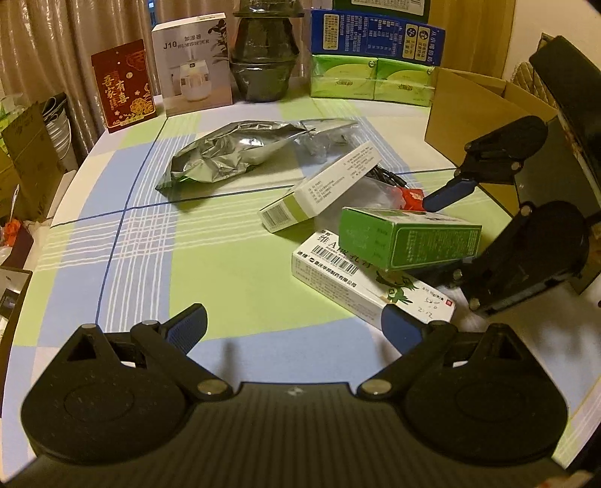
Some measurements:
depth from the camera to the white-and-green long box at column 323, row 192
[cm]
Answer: 21.6
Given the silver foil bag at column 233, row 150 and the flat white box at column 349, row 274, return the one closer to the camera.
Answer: flat white box
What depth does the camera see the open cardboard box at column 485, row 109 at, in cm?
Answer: 26.5
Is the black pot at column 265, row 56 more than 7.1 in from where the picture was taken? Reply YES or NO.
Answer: YES.
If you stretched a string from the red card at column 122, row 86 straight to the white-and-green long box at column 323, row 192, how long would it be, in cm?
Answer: 44.1
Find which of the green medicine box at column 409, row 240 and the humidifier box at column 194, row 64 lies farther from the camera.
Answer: humidifier box
